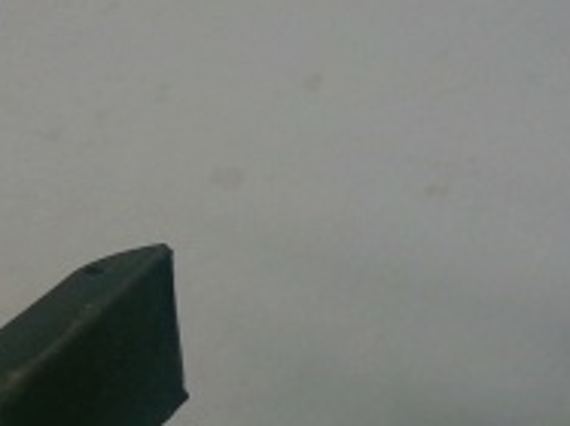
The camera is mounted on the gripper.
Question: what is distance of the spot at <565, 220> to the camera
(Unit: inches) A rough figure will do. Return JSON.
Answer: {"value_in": 6}

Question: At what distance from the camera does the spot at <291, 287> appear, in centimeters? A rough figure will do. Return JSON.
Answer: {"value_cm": 17}

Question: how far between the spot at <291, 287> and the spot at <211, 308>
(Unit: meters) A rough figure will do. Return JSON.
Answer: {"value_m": 0.02}

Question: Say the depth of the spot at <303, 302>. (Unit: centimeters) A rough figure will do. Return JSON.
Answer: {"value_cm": 17}

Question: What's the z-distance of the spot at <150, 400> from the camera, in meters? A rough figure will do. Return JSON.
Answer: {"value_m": 0.09}

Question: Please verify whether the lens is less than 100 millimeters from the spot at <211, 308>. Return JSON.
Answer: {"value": false}

